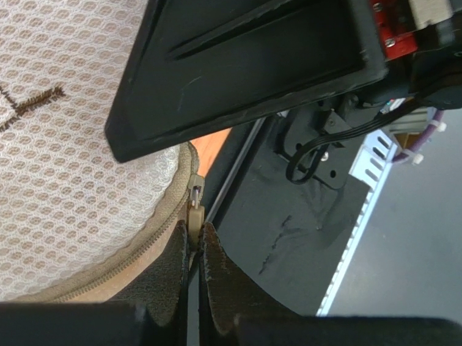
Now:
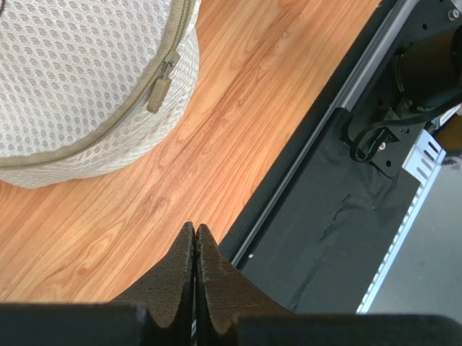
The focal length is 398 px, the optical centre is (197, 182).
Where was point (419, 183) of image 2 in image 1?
[369, 188]
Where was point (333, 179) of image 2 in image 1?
[270, 202]
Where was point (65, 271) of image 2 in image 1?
out of view
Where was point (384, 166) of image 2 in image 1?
[328, 178]
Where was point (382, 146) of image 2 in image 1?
[325, 156]
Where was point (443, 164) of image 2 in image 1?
[395, 160]
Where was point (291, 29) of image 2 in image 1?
hidden
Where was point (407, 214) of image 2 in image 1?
[356, 225]
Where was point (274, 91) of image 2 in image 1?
hidden
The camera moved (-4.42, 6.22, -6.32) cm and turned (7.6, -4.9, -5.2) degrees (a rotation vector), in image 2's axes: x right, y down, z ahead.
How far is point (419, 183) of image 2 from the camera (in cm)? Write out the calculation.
In image 1: (369, 188)
Lens distortion: small
With the camera's turn undone = (369, 188) rotated by (-7.6, 4.9, 5.2) degrees = (410, 261)
Shift in y = 261 - 183 = 78 px
Pixels from centre = 261 - 182 = 79 px
Depth = (focal length * move down - pixels from centre * move ahead) / shift = (398 * 6.22 - 79 * (-6.32)) / 78 = (2475.56 - (-499.28)) / 78 = 2974.84 / 78 = 38.1 cm
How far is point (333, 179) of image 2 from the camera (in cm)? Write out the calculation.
In image 1: (270, 202)
Lens distortion: small
With the camera's turn undone = (270, 202) rotated by (-7.6, 4.9, 5.2) degrees = (303, 265)
Shift in y = 265 - 179 = 86 px
Pixels from centre = 265 - 182 = 83 px
Depth = (focal length * move down - pixels from centre * move ahead) / shift = (398 * 6.22 - 83 * (-6.32)) / 86 = (2475.56 - (-524.56)) / 86 = 3000.12 / 86 = 34.9 cm
